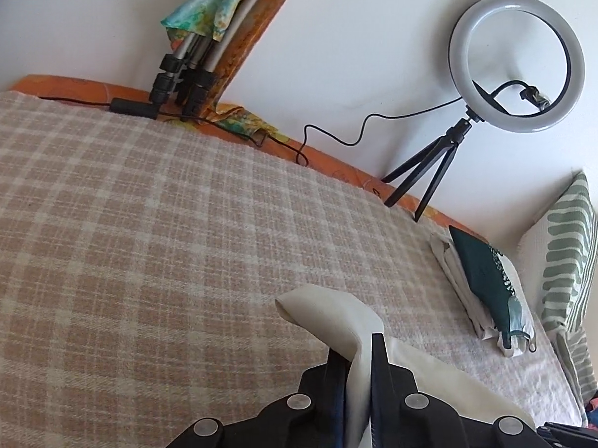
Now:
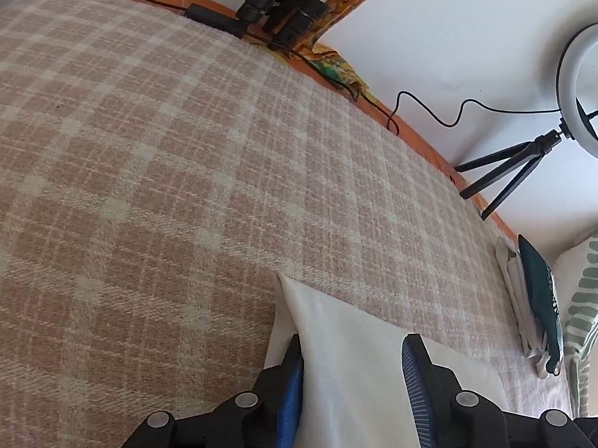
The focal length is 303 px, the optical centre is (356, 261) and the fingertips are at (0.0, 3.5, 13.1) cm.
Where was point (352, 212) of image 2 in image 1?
[251, 240]
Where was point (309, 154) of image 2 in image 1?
[211, 203]
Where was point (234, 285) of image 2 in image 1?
[153, 305]
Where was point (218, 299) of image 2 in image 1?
[142, 315]
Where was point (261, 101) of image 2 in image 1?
[171, 170]
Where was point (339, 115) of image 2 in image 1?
[242, 163]
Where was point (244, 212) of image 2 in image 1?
[158, 256]
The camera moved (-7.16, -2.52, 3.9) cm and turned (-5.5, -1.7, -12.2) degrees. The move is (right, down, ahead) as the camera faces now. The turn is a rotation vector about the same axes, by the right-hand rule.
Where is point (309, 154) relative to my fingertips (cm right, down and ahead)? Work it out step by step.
Same point in image 1: (211, 203)
Lens distortion: too large to triangulate
Depth by eye: about 19.7 cm
Right of the camera: about -3.3 cm
Down from the camera: about -7.3 cm
From the fingertips = (right, down, depth) - fingertips = (-3.3, -7.3, 19.7) - (0.0, 3.5, 13.1) = (-3.3, -10.8, 6.6) cm
Would closing now pinch that exact spot? no
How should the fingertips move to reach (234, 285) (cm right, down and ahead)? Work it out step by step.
Same point in image 1: (153, 305)
Lens distortion: too large to triangulate
Depth by eye: about 12.2 cm
Right of the camera: about -5.2 cm
Down from the camera: about 1.0 cm
From the fingertips = (right, down, depth) - fingertips = (-5.2, 1.0, 12.2) - (0.0, 3.5, 13.1) = (-5.2, -2.5, -0.9) cm
Would closing now pinch that exact spot? no
